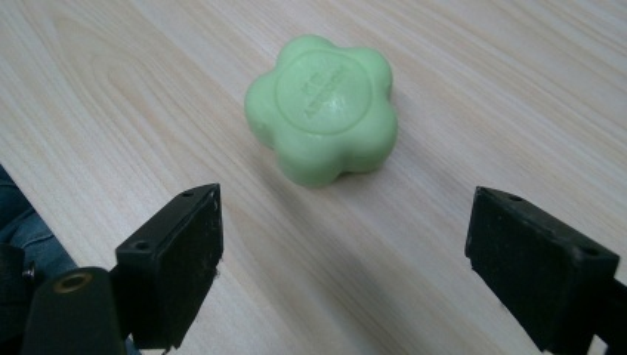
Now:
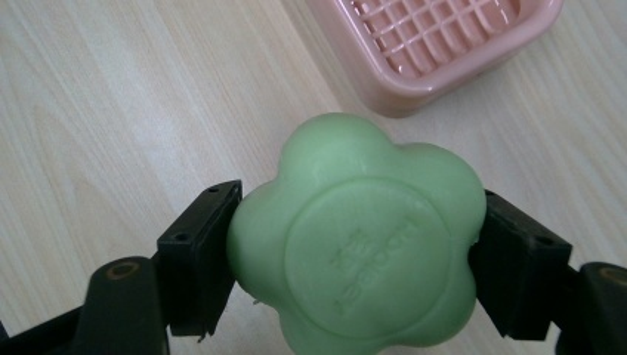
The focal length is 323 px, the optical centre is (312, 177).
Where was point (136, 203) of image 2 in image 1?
[112, 23]
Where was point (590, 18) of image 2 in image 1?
out of view
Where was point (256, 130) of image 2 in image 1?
out of view
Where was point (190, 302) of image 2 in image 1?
on the gripper
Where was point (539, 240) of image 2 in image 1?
on the gripper
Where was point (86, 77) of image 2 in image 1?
out of view
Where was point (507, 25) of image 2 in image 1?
out of view
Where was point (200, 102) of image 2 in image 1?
out of view
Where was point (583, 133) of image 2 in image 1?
out of view
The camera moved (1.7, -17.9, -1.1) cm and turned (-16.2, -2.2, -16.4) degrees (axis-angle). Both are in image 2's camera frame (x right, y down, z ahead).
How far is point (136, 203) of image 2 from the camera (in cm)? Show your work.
Same point in image 1: (112, 23)
Lens distortion: small
With the camera's turn undone = (112, 23) rotated by (16.2, 2.2, 16.4) degrees = (161, -169)
Parallax in y = -169 - 203 = -372 px
Pixels from centre = -169 - 177 = -346 px
Depth = (focal length × move down - pixels from centre × move ahead) / parallax = (323 × (-17.9) - (-346) × (-1.1)) / (-372) = (-5781.7 - 380.6) / (-372) = -6162.3 / (-372) = 16.6 cm
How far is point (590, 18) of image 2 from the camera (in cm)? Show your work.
Same point in image 1: out of view, so can't triangulate
Depth by eye ≈ 15.6 cm
